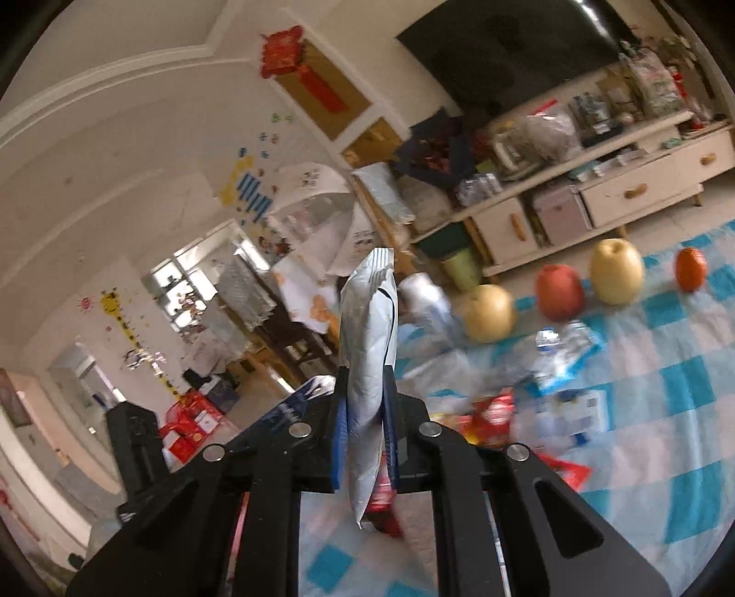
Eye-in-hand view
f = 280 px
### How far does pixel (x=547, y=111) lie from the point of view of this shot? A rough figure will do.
The camera is 79 cm from pixel (x=547, y=111).

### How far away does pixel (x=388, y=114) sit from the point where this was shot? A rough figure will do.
Approximately 137 cm.

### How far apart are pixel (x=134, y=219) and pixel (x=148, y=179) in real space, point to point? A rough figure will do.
That's roughly 51 cm.

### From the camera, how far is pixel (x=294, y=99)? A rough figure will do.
Around 153 cm.

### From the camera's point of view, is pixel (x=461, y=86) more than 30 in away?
yes

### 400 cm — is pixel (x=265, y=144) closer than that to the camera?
yes

